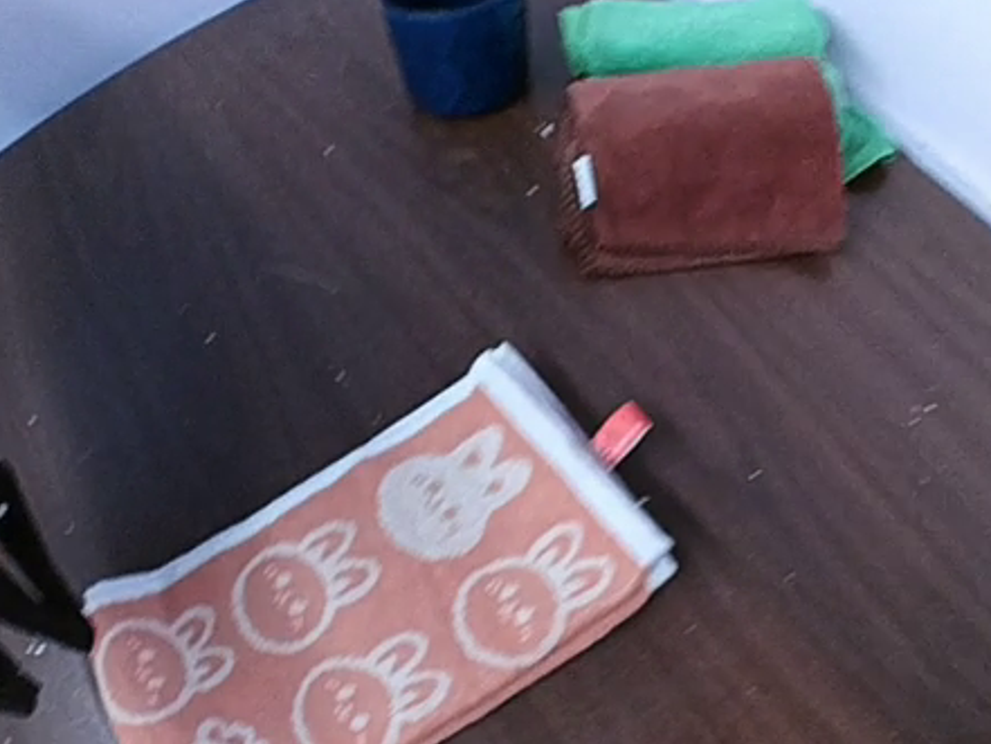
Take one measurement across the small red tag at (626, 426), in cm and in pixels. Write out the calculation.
True span ≈ 2.6 cm
Edges: (599, 454), (642, 411)
Span in pixels = √((642 − 599)² + (454 − 411)²) = 61 px
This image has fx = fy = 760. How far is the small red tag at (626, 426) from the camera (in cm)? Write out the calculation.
Depth = focal length × true span ÷ span in pixels = 760 × 2.6 ÷ 61 = 32.4 cm
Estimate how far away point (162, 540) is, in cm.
34.1
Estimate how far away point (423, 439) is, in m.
0.340
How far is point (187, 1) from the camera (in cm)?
57.5
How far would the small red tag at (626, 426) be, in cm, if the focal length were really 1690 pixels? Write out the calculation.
Depth = focal length × true span ÷ span in pixels = 1690 × 2.6 ÷ 61 = 72.0 cm
